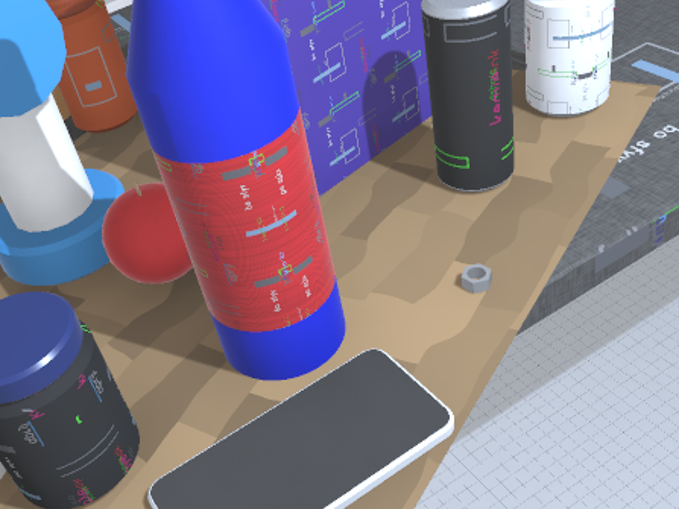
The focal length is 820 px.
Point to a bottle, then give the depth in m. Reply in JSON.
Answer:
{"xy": [222, 116], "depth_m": 0.358}

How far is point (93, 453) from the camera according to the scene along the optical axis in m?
0.40

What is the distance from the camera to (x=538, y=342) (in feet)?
5.54

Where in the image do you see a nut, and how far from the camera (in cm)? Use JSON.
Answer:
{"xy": [480, 274], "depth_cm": 50.4}

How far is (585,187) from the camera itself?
1.831 ft

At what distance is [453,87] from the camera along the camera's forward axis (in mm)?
520

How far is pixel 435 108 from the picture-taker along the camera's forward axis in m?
0.54

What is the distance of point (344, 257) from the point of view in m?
0.54

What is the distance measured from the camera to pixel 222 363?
483 millimetres

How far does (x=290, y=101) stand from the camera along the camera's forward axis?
38.2cm

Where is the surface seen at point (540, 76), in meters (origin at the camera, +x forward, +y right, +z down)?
(0.611, 0.146, -0.130)

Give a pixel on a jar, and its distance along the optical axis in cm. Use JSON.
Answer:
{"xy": [43, 398], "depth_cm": 36.8}

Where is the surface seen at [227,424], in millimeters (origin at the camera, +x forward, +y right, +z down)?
(447, -62, 93)
